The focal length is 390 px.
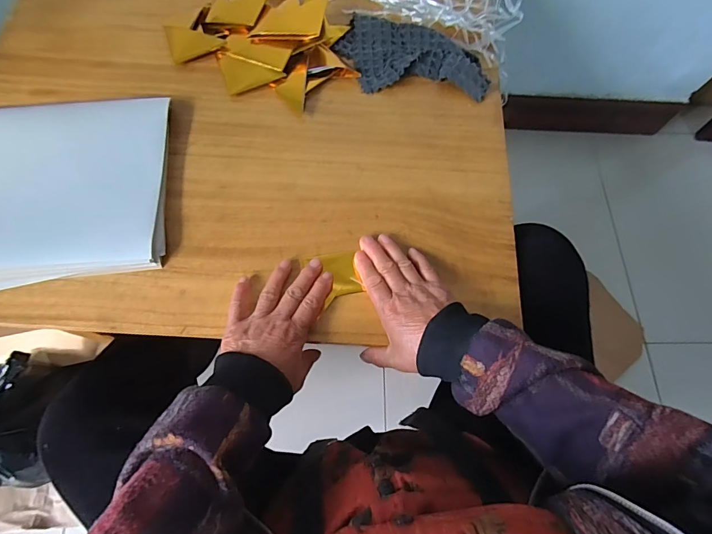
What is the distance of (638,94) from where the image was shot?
37.57 inches

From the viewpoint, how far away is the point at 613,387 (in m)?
0.297

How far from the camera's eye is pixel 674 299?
4.338ft

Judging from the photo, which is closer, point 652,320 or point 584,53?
point 584,53

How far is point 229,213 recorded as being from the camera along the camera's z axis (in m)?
0.451

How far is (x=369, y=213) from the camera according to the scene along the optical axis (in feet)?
1.489

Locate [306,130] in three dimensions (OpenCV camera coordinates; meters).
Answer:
(-0.062, -0.170, 0.494)

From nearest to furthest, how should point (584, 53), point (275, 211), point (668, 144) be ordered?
point (275, 211), point (584, 53), point (668, 144)

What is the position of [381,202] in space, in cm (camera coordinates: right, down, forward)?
(3.0, -7.6, 46.0)

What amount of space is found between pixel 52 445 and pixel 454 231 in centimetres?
49.8

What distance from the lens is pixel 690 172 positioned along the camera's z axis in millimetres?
1126

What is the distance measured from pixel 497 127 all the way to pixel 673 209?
110.2 cm

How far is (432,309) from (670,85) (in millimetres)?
985

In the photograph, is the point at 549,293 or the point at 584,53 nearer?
the point at 549,293

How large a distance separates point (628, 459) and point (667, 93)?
3.435 ft

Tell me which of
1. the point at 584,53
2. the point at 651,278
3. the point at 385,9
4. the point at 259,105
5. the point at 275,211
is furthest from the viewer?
the point at 651,278

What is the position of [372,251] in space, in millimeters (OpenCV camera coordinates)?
(18, -17, 425)

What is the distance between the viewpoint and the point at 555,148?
1.101 m

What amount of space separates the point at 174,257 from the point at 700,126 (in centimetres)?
132.1

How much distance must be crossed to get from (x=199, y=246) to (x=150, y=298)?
0.073 metres

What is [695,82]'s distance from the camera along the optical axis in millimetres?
905

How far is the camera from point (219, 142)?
48.5cm

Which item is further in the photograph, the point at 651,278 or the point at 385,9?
the point at 651,278
